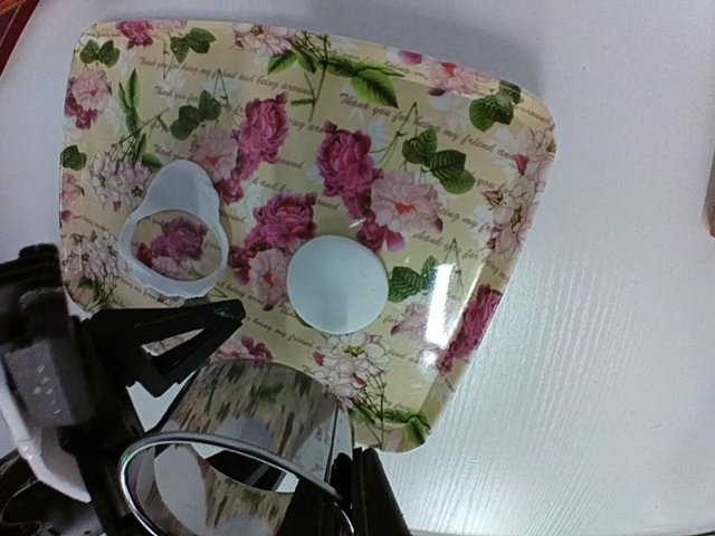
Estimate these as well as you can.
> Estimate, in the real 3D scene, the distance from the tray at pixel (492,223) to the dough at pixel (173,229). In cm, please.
About 18cm.
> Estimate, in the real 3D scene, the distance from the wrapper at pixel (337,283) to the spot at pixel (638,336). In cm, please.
About 17cm.
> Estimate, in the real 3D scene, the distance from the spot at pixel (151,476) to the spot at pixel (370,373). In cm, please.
About 15cm.
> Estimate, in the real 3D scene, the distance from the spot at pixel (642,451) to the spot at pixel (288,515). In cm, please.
About 26cm.
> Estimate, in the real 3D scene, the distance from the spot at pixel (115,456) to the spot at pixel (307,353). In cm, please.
About 12cm.
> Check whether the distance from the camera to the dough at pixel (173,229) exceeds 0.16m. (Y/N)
Y.
